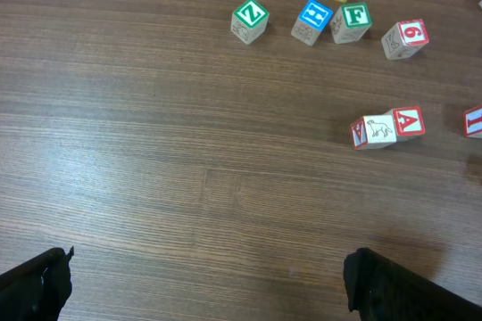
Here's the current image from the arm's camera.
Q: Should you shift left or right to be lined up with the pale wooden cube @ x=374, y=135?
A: Right
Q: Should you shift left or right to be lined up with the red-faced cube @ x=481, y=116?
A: Right
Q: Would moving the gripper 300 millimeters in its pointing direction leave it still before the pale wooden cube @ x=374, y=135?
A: No
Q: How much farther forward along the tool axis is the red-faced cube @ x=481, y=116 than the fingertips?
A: About 220 millimeters
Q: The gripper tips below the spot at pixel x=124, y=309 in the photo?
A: No
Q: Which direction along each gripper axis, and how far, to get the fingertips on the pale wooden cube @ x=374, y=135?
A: 161 millimeters right, 31 millimeters down and 201 millimeters forward
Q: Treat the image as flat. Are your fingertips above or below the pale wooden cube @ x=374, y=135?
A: Below
